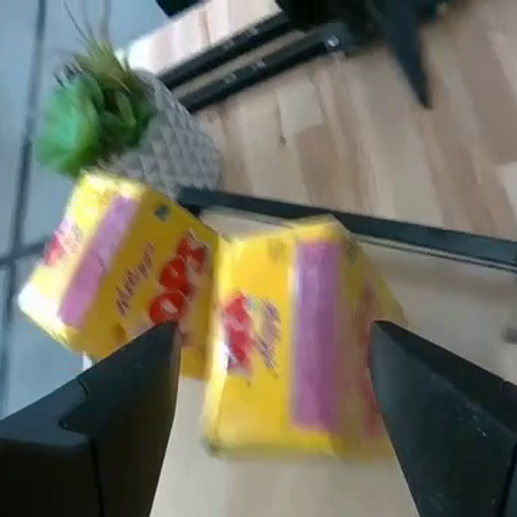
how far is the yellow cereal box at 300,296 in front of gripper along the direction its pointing Approximately 25 mm
